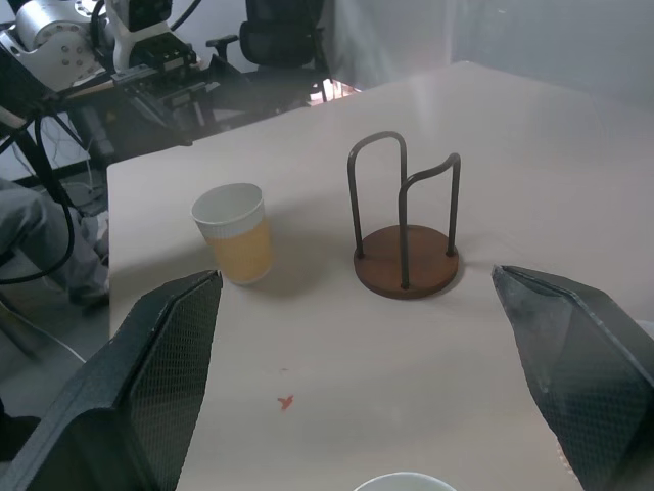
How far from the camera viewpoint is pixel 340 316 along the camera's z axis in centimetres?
35.4

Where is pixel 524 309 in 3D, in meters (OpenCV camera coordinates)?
(0.044, 0.014, 0.087)

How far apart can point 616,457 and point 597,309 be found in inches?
0.92

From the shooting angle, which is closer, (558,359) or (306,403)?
(558,359)

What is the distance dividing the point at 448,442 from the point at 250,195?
27.5 cm

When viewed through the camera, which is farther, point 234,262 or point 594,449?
point 234,262

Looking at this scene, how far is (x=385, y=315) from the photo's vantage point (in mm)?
348

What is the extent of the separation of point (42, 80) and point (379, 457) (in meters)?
0.408

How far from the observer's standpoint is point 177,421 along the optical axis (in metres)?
0.072

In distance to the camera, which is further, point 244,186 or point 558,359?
point 244,186

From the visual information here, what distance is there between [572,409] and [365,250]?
0.341 meters

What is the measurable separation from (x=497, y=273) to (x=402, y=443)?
0.202m

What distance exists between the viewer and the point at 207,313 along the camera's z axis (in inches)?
3.58

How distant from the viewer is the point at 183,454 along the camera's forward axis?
0.243 feet

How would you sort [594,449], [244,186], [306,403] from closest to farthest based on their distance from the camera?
[594,449]
[306,403]
[244,186]

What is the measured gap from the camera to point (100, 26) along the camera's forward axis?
0.332 metres

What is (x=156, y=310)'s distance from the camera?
72 mm

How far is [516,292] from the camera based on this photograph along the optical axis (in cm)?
9.1

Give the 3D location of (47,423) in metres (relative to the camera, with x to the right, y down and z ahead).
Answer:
(-0.039, 0.025, 0.056)

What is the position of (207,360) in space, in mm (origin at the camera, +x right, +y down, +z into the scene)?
(-25, 25, 89)

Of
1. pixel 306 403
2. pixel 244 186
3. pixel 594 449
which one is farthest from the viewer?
pixel 244 186

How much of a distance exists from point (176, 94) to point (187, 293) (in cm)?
30.2

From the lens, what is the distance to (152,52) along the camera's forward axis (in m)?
0.319
